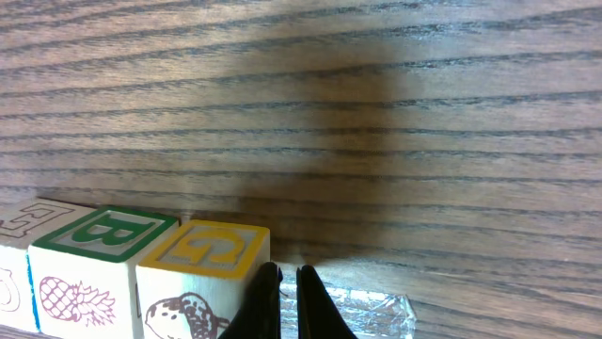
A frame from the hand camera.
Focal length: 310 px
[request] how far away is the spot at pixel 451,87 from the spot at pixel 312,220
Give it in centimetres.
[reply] 5.7 centimeters
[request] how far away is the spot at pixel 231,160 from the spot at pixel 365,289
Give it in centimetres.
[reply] 6.3 centimeters
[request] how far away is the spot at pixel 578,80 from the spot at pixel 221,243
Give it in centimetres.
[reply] 10.7 centimeters
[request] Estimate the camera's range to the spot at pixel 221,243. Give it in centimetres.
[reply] 9.3 centimeters
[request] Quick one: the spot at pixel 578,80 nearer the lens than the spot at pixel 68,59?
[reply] Yes
